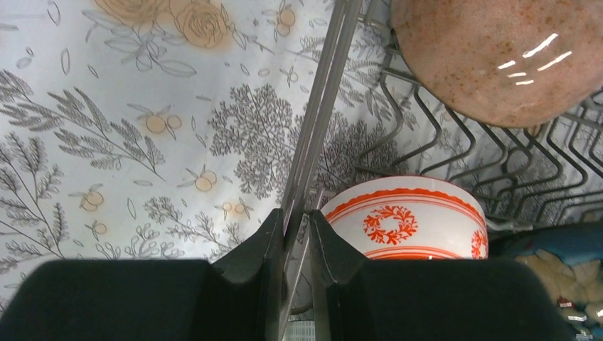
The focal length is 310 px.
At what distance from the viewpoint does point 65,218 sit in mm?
187

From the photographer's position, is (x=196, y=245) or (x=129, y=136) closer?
(x=129, y=136)

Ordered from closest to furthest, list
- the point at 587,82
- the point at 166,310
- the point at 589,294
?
the point at 166,310, the point at 587,82, the point at 589,294

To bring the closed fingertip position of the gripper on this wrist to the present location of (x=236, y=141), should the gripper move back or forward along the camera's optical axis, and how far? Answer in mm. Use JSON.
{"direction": "forward", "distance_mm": 54}

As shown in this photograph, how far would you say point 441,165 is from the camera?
0.250m

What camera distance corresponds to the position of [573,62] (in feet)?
0.454

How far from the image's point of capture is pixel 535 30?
5.24 inches

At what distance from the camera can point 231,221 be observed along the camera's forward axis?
21.5 centimetres

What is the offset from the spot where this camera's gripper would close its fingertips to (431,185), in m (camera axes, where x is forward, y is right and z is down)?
(0.009, 0.069, -0.013)

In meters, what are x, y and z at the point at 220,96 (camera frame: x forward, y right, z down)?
(0.194, -0.052, -0.049)

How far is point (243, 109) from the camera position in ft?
0.655

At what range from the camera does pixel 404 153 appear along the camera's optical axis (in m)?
0.239

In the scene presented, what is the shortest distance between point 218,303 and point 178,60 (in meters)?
0.178

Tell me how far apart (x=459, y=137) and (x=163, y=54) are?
225mm

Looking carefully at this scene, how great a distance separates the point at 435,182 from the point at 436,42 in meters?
0.071

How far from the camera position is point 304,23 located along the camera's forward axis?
197 millimetres

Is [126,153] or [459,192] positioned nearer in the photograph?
[459,192]

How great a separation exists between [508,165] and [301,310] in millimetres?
219

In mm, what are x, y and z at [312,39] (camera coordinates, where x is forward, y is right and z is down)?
(201, 6, -89)

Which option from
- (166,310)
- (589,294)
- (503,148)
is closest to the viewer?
(166,310)

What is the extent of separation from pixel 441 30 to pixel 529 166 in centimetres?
19.8

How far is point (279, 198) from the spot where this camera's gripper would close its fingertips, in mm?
73

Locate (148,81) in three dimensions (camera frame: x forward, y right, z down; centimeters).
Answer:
(18.2, -9.2, -5.5)

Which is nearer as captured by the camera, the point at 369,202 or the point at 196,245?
the point at 369,202

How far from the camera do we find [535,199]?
0.287 metres

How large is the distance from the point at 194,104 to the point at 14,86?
93mm

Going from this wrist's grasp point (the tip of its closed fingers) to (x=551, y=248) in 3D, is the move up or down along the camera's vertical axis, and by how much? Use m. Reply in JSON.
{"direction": "down", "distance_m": 0.027}
